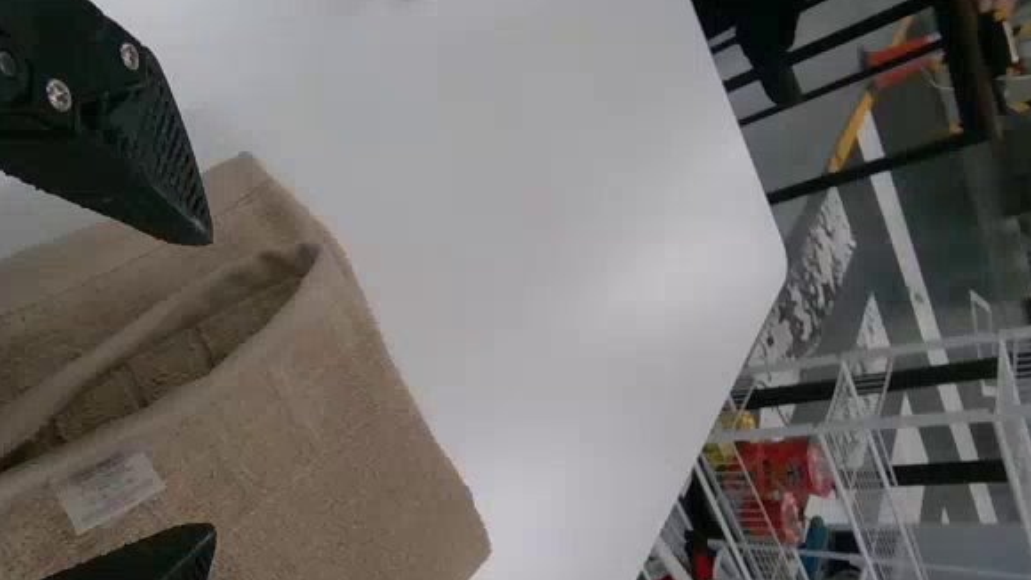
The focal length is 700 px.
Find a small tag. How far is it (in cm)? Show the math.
Pixel: (103, 491)
Opposite edges: (98, 465), (122, 513)
Apparent size = √((122 − 98)² + (513 − 465)²) = 54 px
Actual size ≈ 1.8 cm
Depth = focal length × actual size ÷ apparent size = 700 × 1.8 ÷ 54 = 23.3 cm
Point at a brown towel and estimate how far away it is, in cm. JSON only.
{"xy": [230, 360], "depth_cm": 25.8}
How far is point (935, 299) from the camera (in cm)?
552.6
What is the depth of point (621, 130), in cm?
59.8
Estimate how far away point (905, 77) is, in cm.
585.2
